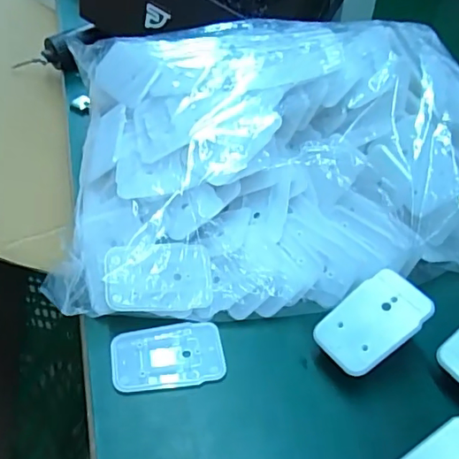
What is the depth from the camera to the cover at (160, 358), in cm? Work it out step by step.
Edges: (110, 365), (224, 353)
Physical span across the line of sight ≈ 7.4 cm
Span in the image = √((224 - 110)² + (365 - 353)²) = 115 px
Focal length ≈ 530 px
Distance = focal length · physical span / span in the image = 530 · 7.4 / 115 = 34.1 cm
